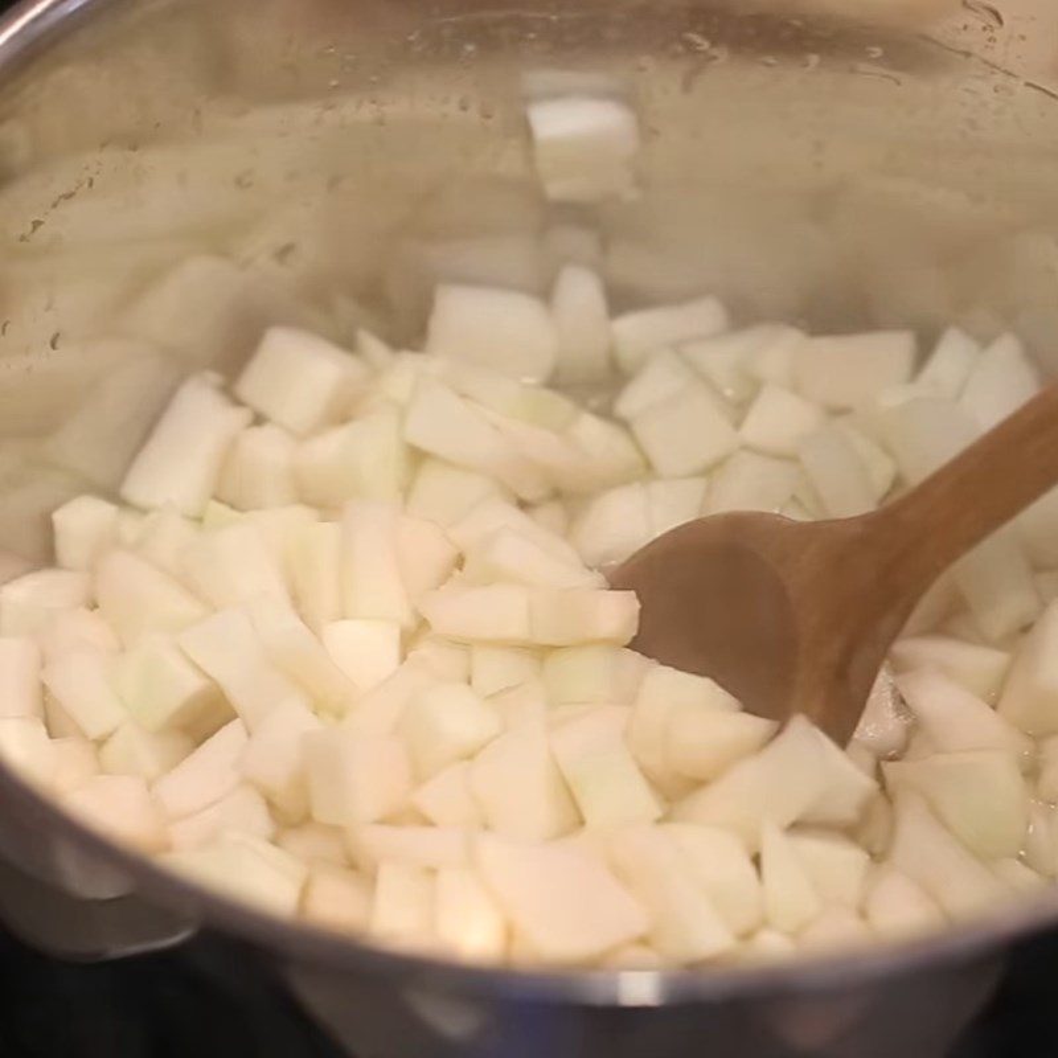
The depth of the surface at (x=370, y=94) is 54.6 cm.
The depth of the white diced cube seen at (x=560, y=898) is 41.6 cm.
The depth of the surface at (x=819, y=792) is 46.1 cm.
The depth of the surface at (x=770, y=701) is 49.3 cm.
The depth of the surface at (x=570, y=803) is 47.4 cm.
